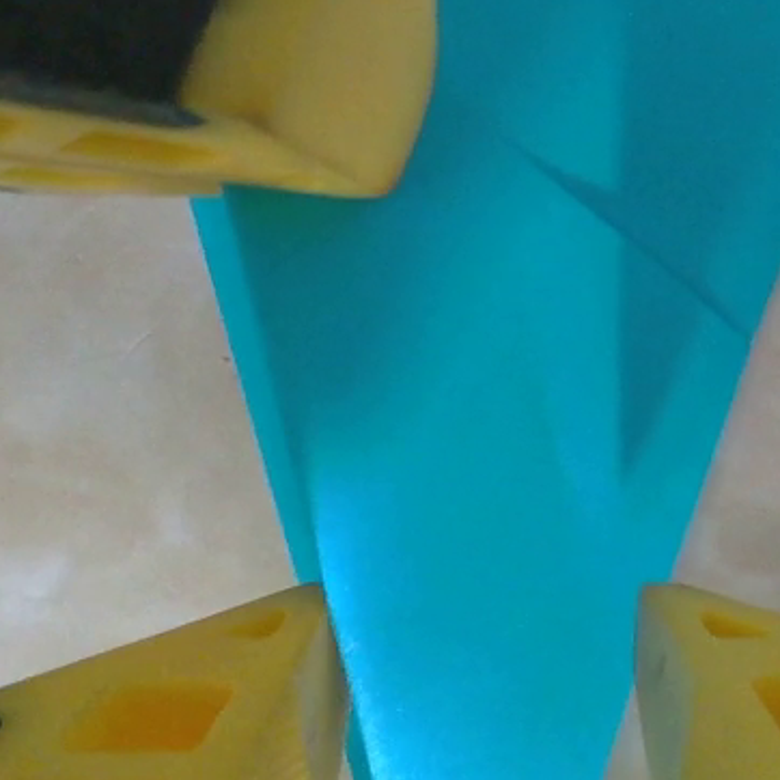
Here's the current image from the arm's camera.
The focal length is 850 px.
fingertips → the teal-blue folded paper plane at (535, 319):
3.8 cm.
